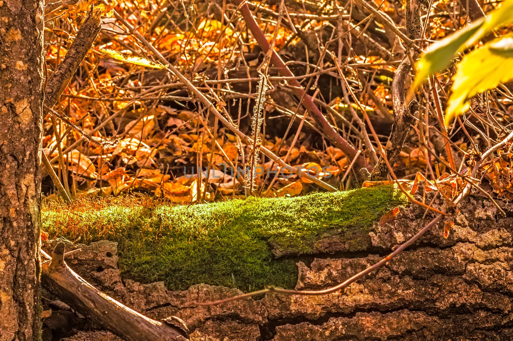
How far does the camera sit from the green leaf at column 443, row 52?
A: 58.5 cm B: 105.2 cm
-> A
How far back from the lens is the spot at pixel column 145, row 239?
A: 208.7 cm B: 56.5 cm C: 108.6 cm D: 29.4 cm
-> C
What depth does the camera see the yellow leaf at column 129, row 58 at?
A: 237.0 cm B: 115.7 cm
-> B
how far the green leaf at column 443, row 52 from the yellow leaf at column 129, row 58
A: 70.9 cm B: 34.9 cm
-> A
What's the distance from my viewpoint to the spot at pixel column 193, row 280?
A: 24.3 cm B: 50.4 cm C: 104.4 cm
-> C
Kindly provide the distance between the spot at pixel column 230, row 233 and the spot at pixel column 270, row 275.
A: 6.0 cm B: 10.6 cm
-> B
